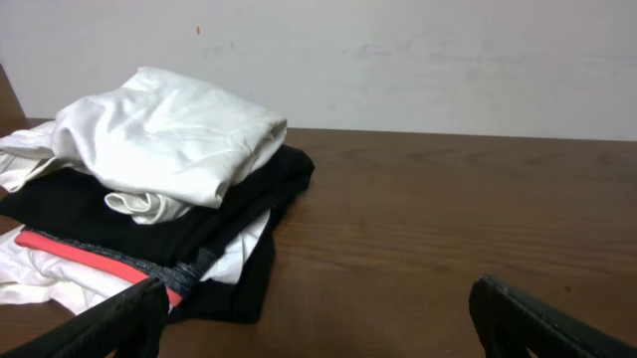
What direction, left or right, puts the gripper in line with the dark cloth near (58, 205)?
=> It's left for the dark cloth near (58, 205).
Along the gripper's axis, how far is the dark cloth near (58, 205) ahead of the jaws? No need to be exact.
=> 14 centimetres from the fingertips.
